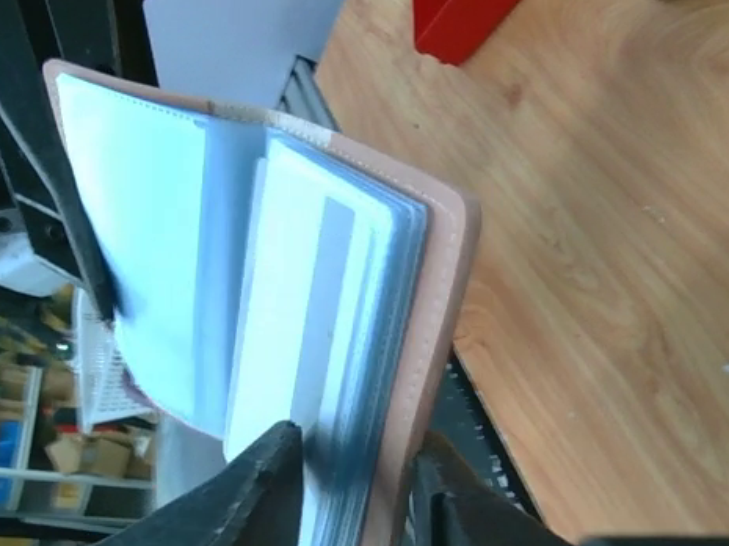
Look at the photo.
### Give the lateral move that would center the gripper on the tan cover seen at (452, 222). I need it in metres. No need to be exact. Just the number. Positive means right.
0.02

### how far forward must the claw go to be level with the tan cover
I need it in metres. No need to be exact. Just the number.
0.01

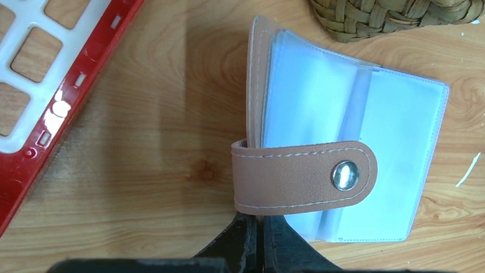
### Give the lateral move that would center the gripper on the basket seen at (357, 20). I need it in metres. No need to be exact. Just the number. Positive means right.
0.04

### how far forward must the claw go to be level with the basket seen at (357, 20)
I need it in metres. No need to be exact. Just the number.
0.05

